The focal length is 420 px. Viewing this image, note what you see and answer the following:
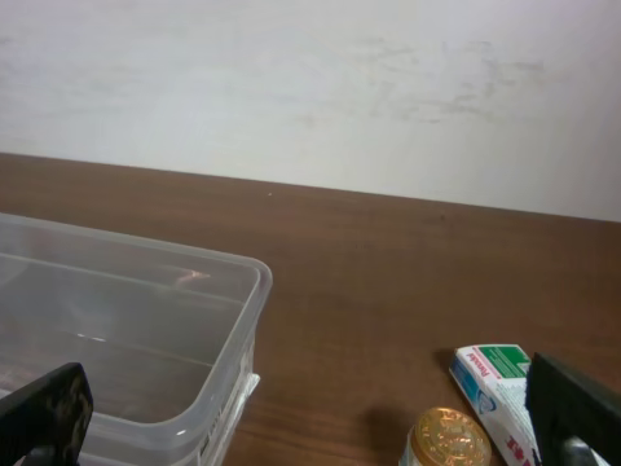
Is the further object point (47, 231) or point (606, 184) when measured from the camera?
point (606, 184)

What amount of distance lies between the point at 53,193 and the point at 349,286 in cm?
42.0

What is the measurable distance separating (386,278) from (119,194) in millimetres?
374

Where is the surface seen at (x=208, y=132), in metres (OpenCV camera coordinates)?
(-0.151, -0.149, 0.617)

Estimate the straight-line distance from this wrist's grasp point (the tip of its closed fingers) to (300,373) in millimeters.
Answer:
238

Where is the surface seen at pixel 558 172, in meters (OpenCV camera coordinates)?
(0.345, -0.084, 0.597)

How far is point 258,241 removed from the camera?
1.597ft

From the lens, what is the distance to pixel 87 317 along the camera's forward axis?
12.53 inches

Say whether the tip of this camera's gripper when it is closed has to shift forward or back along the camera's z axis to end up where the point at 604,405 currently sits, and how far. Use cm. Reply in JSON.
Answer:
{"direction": "back", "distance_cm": 2.5}

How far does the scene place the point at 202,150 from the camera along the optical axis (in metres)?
0.632

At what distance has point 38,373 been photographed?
11.55 inches

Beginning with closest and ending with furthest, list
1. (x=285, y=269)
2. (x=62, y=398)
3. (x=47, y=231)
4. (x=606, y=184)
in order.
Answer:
(x=62, y=398) → (x=47, y=231) → (x=285, y=269) → (x=606, y=184)

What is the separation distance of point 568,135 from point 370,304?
388mm

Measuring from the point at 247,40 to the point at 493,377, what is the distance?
1.592 feet

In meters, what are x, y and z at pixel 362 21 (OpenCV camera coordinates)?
(0.066, -0.266, 0.528)

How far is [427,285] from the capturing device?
439 millimetres

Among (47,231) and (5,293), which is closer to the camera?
(47,231)

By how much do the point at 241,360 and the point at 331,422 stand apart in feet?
0.352

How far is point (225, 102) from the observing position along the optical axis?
0.593m

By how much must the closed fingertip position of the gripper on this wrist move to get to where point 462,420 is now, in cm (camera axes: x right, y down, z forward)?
(8.9, 6.9, 14.1)

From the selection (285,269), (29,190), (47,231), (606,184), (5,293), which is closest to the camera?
(47,231)

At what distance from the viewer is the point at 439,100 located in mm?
565

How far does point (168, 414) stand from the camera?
0.907 ft

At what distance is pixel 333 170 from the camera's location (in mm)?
626

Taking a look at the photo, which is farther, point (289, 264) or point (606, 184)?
point (606, 184)

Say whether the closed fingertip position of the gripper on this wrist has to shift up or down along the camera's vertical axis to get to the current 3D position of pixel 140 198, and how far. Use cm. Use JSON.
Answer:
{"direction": "up", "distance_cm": 8.1}

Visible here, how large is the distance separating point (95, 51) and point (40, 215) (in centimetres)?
25.1
